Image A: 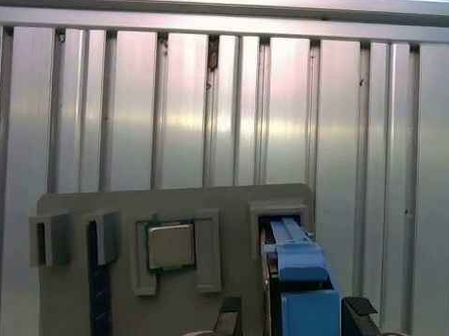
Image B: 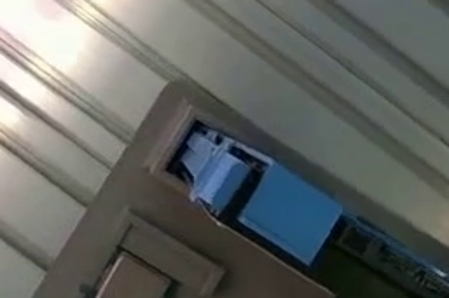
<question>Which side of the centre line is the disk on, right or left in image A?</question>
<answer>Right</answer>
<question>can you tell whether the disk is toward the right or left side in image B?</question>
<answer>Right</answer>
